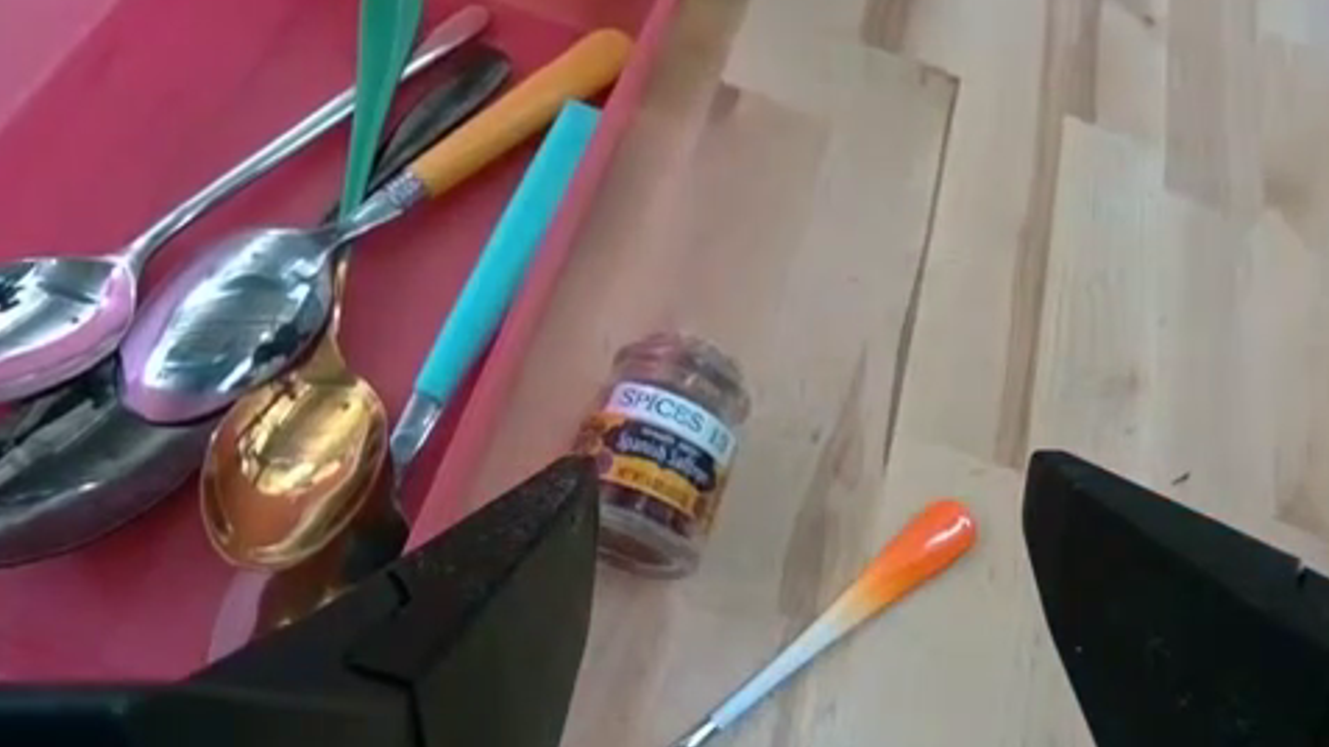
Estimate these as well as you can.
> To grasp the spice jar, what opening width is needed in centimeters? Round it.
About 4 centimeters
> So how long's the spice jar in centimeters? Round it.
About 6 centimeters
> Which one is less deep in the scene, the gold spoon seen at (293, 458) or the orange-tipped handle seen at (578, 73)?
The gold spoon
